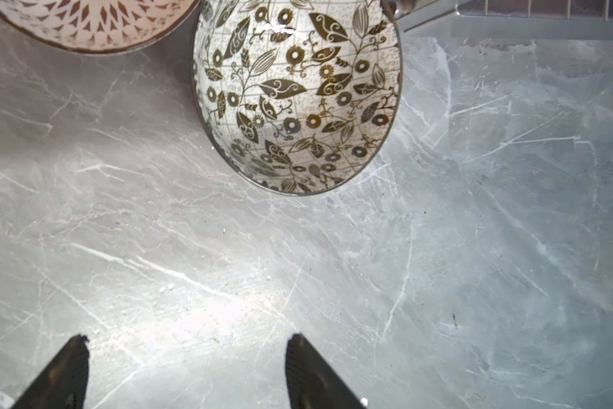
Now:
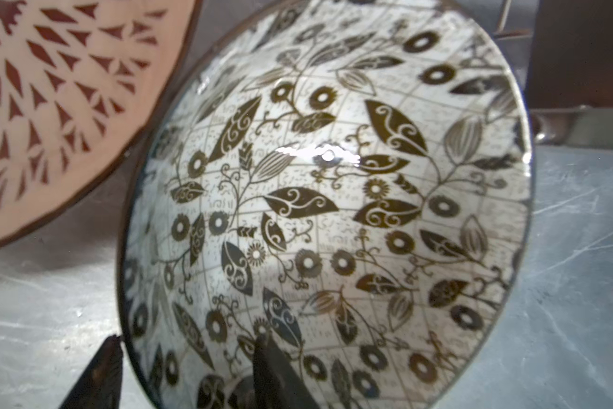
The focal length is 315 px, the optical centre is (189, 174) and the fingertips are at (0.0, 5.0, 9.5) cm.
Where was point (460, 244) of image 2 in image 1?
[372, 83]
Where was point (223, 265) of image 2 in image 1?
[238, 124]
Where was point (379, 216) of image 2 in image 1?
[331, 88]
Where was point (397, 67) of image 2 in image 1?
out of view
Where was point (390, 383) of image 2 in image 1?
[342, 163]
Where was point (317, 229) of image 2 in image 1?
[295, 104]
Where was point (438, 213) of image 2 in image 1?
[360, 71]
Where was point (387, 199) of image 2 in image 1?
[333, 76]
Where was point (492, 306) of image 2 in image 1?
[392, 108]
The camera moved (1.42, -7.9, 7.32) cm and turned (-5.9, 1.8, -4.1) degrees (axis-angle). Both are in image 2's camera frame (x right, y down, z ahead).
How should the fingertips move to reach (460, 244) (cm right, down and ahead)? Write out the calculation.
Same point in image 1: (372, 83)
Lens distortion: small, but non-square pixels can throw off triangulation
Estimated depth ~ 10.3 cm
Right of the camera ~ 8.9 cm
Down from the camera ~ 2.1 cm
Offset = (right, down, depth) - fingertips = (8.9, 2.1, 10.3) - (0.0, 5.0, 9.5) = (8.9, -2.9, 0.8) cm
Between the fingers? no
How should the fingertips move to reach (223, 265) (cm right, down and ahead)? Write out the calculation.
Same point in image 1: (238, 124)
Lens distortion: small
Without the rotation = (238, 124) rotated by (5.9, -1.8, 4.1) degrees = (234, 94)
Disparity in y = 94 - 265 = -171 px
Pixels from centre = 94 - 174 = -80 px
Depth = (focal length * move down - pixels from centre * move ahead) / disparity = (315 * (-7.9) - (-80) * 7.32) / (-171) = (-2488.5 - (-585.6)) / (-171) = -1902.9 / (-171) = 11.1 cm
Right of the camera ~ 1.2 cm
Down from the camera ~ 3.0 cm
Offset = (right, down, depth) - fingertips = (1.2, 3.0, 11.1) - (0.0, 5.0, 9.5) = (1.2, -2.0, 1.6) cm
Between the fingers? no
